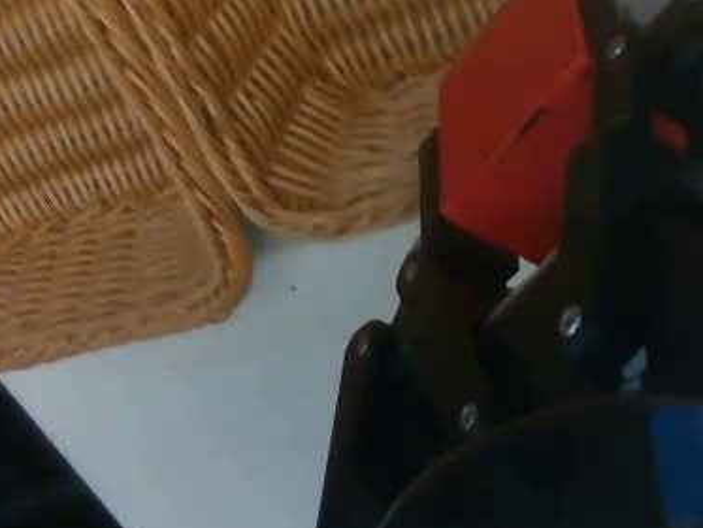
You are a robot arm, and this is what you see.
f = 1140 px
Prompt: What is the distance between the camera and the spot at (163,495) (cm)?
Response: 62.7 centimeters

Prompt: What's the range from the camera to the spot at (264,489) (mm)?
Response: 606 millimeters

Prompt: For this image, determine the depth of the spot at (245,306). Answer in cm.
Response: 53.3 centimeters

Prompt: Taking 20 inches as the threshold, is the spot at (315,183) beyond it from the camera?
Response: no

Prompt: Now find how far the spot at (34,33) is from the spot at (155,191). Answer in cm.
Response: 8.0 centimeters

